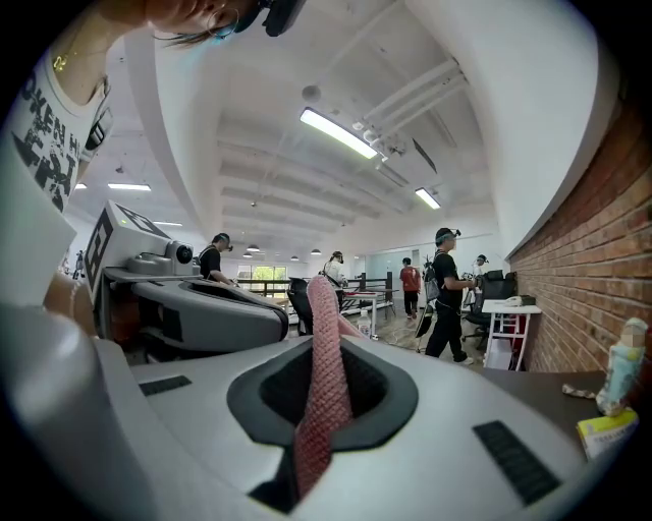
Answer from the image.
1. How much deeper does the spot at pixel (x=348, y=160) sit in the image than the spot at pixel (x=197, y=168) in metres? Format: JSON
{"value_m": 1.14}
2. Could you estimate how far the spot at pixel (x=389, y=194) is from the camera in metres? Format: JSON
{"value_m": 4.25}
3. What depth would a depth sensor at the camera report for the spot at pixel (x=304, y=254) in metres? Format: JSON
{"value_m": 5.61}
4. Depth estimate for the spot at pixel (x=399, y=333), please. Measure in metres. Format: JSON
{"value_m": 2.86}
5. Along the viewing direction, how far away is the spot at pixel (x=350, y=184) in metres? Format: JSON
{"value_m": 3.57}
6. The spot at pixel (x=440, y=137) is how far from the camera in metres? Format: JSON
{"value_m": 1.73}
